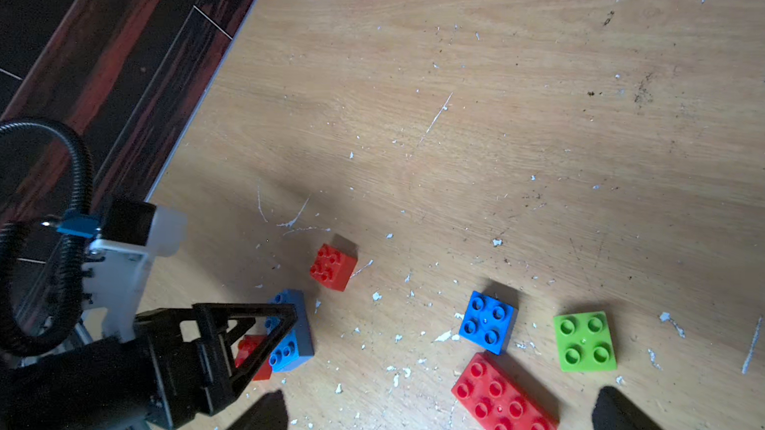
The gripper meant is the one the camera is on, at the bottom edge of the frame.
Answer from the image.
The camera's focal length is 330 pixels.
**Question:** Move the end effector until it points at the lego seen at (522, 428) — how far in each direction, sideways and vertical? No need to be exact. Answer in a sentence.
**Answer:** The planar move that aligns the end effector with the lego seen at (522, 428) is 6cm right and 11cm down.

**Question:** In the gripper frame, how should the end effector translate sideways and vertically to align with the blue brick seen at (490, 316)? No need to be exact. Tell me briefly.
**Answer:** You'd move 4cm right and 7cm down.

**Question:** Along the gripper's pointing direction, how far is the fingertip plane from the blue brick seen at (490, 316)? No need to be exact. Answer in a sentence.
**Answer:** Along the gripper's pointing direction, the blue brick seen at (490, 316) lies ahead of the fingertips by 12cm.

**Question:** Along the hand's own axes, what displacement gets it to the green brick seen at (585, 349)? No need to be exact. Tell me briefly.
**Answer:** It's 9cm right, 7cm down and 9cm forward.

